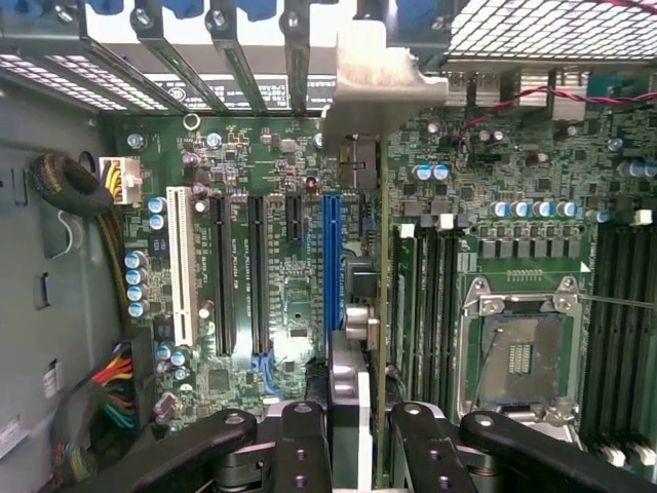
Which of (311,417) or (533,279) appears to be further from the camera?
(533,279)

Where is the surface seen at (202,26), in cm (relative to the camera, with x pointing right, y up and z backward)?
(-3.5, 6.3, -11.1)

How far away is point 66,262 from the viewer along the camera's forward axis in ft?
0.60

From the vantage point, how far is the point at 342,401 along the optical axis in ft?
0.37

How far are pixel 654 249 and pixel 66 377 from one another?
0.33 m

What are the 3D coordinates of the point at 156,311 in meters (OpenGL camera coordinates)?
(-0.097, -0.034, -0.228)

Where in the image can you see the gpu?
(384,258)

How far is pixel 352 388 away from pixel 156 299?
15.2cm

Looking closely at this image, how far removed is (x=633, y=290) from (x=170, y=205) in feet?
0.90

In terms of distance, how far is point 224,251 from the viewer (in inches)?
8.74

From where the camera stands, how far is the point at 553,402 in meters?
0.25

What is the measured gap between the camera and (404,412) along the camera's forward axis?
0.11 meters

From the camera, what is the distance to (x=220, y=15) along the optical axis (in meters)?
0.11

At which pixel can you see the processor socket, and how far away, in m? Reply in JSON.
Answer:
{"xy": [517, 353], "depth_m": 0.246}

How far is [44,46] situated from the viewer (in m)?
0.12

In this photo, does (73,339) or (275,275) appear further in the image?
(275,275)

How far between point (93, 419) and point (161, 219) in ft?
0.33

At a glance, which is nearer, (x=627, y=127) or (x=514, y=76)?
(x=514, y=76)

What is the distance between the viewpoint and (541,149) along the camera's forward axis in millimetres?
230
